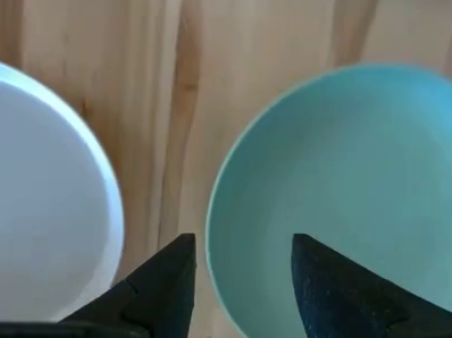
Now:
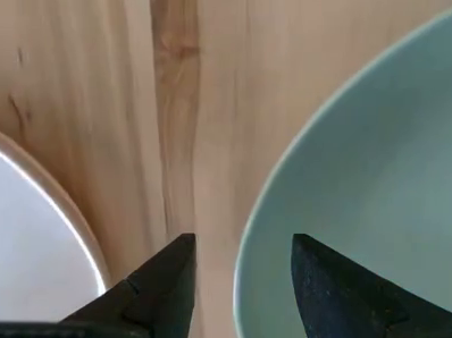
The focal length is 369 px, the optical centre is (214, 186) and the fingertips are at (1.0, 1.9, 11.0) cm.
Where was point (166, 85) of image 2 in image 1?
[176, 106]
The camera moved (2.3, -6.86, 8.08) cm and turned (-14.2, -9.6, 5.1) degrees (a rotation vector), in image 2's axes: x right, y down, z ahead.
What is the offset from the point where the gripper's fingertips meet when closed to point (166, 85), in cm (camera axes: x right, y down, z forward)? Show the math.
In image 1: (176, 106)
Lens distortion: small
Without the rotation = (176, 106) rotated by (14.2, 9.6, -5.1) degrees = (226, 5)
Parallax in y = 5 - 85 = -80 px
Pixels from centre = 5 - 186 = -181 px
Depth = (focal length * move down - pixels from centre * move ahead) / parallax = (369 * (-6.86) - (-181) * 8.08) / (-80) = (-2531.34 - (-1462.48)) / (-80) = -1068.86 / (-80) = 13.4 cm
Right of the camera = (x - centre x) * depth / focal length = (166 - 214) * 13.4 / 369 = -1.7 cm
Down from the camera = (y - centre y) * depth / focal length = (85 - 186) * 13.4 / 369 = -3.7 cm
Offset = (right, down, depth) - fingertips = (-1.7, -3.7, 13.4) - (1.0, 1.9, 11.0) = (-2.7, -5.6, 2.4) cm
Between the fingers? no
